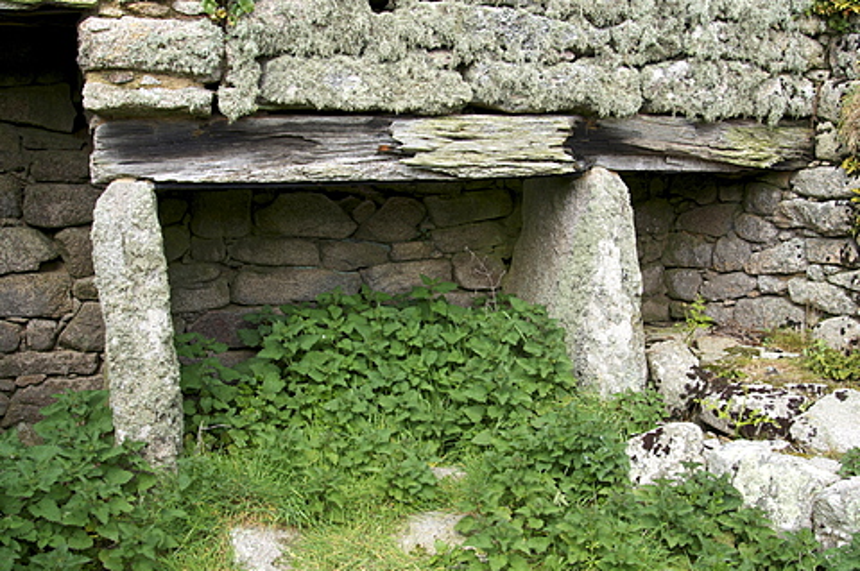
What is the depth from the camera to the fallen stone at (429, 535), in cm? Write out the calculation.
Edges: (397, 541), (462, 537)
True size across the line of sight ≈ 27.6 cm
Size in pixels = sqrt((462 - 397)^2 + (541 - 537)^2) = 65 px
Focal length ≈ 760 px
Distance from the camera = focal length * true size / size in pixels = 760 * 27.6 / 65 = 322.7 cm
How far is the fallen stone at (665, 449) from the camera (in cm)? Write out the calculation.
Edges: (626, 450), (703, 450)
True size across the line of sight ≈ 34.9 cm
Size in pixels = 703 - 626 = 77 px
Distance from the camera = focal length * true size / size in pixels = 760 * 34.9 / 77 = 344.5 cm
